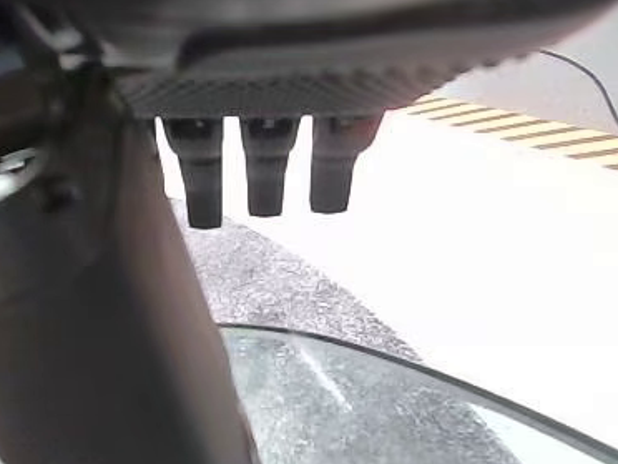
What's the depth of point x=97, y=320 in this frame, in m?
0.049 m
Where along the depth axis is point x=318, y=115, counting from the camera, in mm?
88 mm
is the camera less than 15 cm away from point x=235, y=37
yes
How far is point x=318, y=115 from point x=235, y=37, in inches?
1.2 in
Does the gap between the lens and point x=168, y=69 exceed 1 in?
yes
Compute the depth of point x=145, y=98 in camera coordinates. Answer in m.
0.068 m
